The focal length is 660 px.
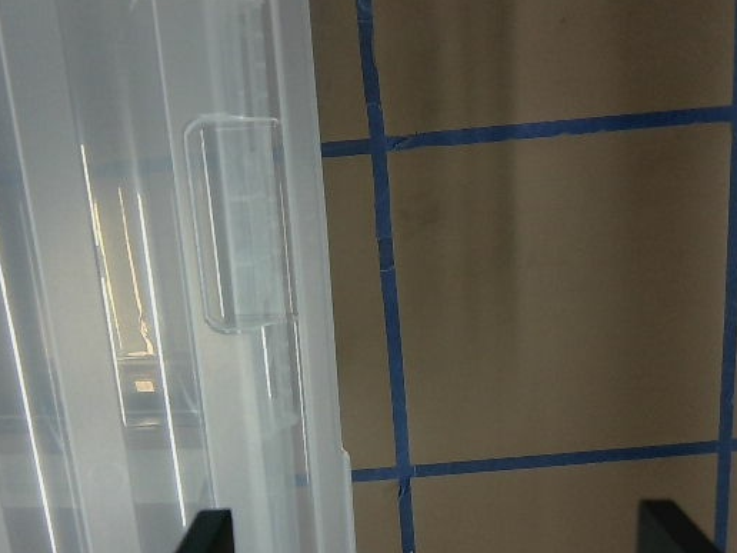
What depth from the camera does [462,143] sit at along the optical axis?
43.7 centimetres

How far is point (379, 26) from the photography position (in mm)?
421

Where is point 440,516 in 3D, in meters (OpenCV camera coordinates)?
(0.054, 0.181, 0.499)

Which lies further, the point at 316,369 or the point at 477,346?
the point at 477,346

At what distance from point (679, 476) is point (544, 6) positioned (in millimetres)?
349

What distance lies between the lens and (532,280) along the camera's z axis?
1.500ft

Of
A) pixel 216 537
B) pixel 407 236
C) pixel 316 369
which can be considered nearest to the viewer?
pixel 216 537

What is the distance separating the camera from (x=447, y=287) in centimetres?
45.9

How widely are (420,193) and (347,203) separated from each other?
4.9 cm

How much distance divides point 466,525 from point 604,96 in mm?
324

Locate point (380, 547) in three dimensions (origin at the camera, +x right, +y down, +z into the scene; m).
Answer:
(0.009, 0.207, 0.506)

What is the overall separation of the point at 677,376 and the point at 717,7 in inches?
9.77

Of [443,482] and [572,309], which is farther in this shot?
[443,482]

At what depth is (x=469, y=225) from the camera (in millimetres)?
449

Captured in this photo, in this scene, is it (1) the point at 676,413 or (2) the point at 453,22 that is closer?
(2) the point at 453,22

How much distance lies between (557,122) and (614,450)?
9.55 inches

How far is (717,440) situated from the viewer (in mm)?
482

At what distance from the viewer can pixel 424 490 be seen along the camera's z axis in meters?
0.494

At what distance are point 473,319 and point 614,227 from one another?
11.4 cm

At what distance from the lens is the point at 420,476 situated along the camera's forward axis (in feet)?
1.614

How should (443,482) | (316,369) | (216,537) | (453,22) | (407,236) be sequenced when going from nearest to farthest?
(216,537) → (316,369) → (453,22) → (407,236) → (443,482)

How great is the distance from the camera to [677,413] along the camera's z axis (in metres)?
0.478

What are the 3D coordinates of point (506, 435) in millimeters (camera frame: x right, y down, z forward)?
(101, 116, 483)
